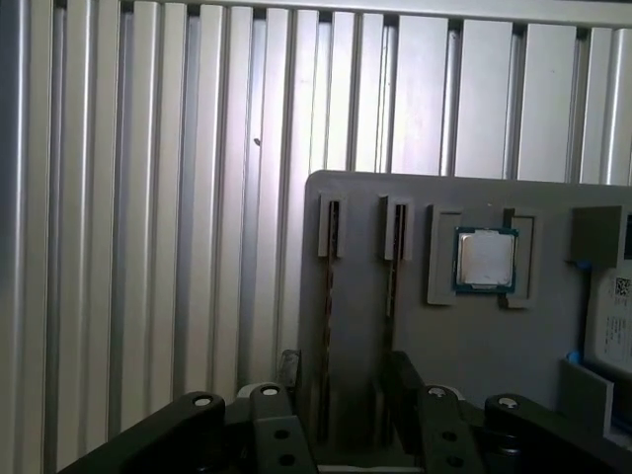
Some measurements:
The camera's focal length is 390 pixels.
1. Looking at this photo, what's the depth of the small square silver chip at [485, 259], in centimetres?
It's 22.0cm away.
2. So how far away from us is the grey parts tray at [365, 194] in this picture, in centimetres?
That's 22.9cm.
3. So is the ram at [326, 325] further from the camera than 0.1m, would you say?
Yes
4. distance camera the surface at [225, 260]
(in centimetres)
The depth is 23.9cm.
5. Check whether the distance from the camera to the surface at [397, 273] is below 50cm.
Yes
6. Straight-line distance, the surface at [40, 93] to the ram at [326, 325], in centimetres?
Straight line: 22.1cm.
